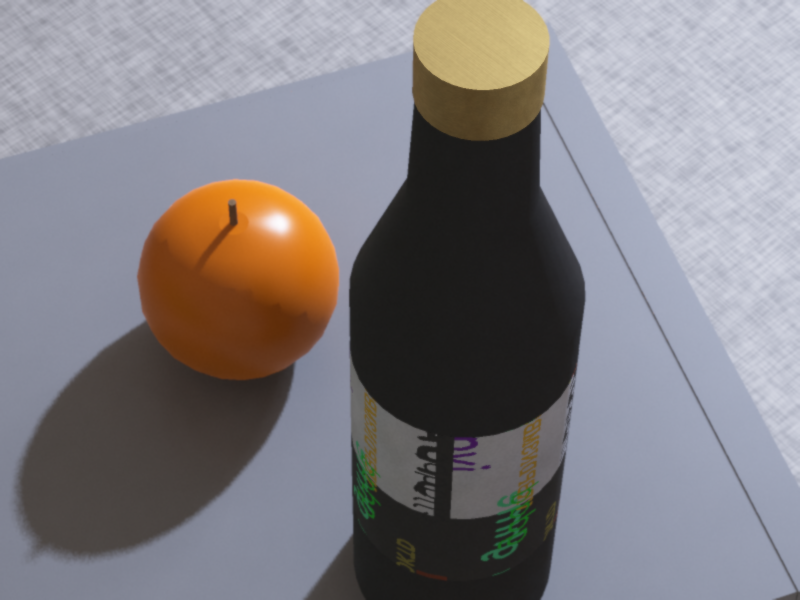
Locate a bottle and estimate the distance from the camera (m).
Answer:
(465,328), 0.536 m

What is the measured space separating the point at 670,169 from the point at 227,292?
753 millimetres

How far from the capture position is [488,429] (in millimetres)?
563

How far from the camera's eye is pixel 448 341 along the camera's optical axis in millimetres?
539

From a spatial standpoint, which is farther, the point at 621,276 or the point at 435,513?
the point at 621,276

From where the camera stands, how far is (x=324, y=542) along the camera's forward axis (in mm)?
678

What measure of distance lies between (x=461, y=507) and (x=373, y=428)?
0.03 metres

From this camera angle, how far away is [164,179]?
76.1cm

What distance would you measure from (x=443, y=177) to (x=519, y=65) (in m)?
0.04

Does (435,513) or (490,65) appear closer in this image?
(490,65)

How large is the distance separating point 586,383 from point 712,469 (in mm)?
50

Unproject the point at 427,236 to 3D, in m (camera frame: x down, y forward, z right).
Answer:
(-0.015, 0.526, 0.007)

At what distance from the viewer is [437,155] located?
1.650 feet

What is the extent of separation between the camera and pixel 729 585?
671mm

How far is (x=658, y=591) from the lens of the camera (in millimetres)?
669

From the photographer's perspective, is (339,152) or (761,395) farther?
(761,395)

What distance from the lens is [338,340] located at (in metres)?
0.72

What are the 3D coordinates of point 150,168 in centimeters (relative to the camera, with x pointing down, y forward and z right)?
(-4.5, 76.4, -8.6)
